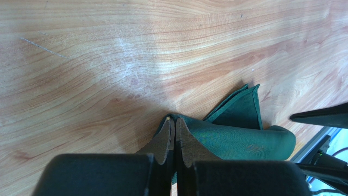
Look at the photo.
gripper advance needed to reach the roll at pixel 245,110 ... 4.8cm.
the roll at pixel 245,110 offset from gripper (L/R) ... Right by 8.5cm.
